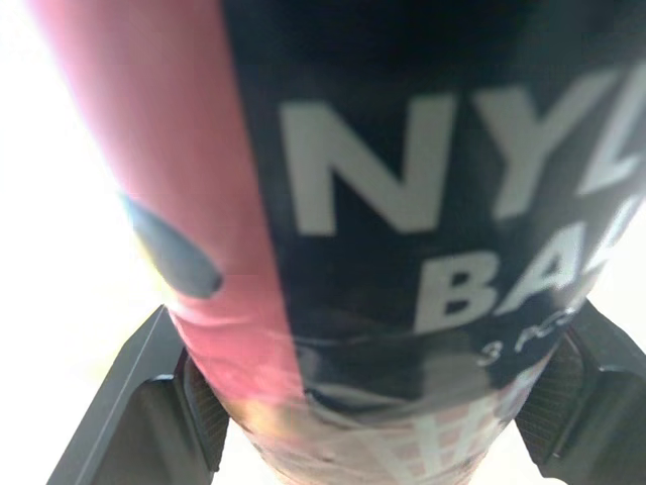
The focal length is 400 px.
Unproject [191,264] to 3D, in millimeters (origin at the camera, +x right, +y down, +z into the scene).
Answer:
(-22, 4, 66)

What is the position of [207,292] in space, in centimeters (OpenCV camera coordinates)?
(-2.0, 0.9, 6.8)

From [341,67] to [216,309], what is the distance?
45 millimetres

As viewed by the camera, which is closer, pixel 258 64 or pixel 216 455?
pixel 258 64

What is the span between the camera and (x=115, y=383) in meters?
0.06

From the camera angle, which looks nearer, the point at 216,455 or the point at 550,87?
the point at 550,87

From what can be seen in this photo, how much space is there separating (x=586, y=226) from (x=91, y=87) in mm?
75

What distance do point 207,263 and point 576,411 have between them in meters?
0.06

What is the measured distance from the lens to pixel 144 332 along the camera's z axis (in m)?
0.07

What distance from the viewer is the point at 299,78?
46 millimetres

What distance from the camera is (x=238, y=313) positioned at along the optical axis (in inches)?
2.70

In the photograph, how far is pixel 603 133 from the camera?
0.05 metres

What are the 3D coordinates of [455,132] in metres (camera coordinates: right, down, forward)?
(0.016, -0.013, 0.049)

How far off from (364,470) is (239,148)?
2.20 inches

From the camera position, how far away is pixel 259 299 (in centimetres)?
6.5

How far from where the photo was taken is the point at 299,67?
4.5 centimetres

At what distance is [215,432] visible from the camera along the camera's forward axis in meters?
0.07

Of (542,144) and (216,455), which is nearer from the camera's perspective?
(542,144)

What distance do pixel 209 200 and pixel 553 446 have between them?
0.07m

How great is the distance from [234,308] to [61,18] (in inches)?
1.83

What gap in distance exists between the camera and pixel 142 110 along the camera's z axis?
5.1 cm
